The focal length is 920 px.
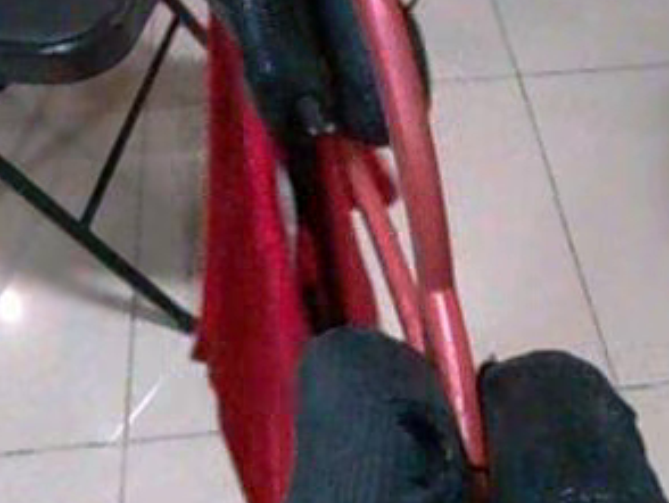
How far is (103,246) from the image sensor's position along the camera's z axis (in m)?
0.97

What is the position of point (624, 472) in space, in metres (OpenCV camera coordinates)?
(0.022, 0.017, 0.068)

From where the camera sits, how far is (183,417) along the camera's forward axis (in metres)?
1.00

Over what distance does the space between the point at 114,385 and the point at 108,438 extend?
0.07 metres

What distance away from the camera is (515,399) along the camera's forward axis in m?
0.08

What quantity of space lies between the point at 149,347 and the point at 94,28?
0.39 metres

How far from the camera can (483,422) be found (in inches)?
3.21

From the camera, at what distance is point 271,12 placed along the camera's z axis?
0.453 ft

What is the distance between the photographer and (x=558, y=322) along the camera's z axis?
103.3cm

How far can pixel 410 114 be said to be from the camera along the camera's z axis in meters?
0.09

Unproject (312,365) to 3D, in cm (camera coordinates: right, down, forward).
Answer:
(-0.2, 1.1, 8.3)

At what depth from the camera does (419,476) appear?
67 mm

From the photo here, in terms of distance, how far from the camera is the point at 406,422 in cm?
7.2

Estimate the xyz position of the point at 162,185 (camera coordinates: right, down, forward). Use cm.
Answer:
(-22.7, -8.6, 123.5)

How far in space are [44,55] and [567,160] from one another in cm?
67.8
